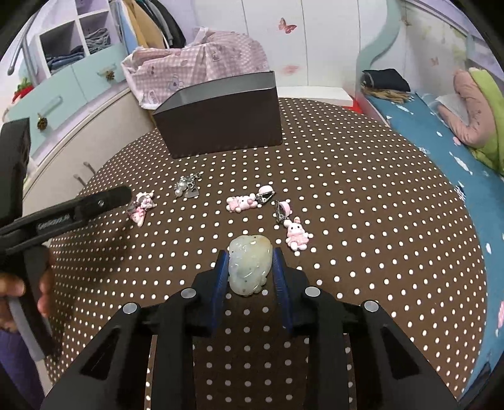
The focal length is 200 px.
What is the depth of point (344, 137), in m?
0.20
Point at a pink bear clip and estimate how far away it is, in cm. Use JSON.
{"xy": [247, 200], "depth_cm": 15.7}
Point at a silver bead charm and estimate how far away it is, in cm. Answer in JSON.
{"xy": [187, 186], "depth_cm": 18.8}
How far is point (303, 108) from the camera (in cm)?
26.7
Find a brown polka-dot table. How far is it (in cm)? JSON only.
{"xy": [378, 221], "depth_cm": 13.0}
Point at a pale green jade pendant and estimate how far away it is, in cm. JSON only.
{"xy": [250, 263], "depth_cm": 12.1}
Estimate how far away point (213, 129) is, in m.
0.20
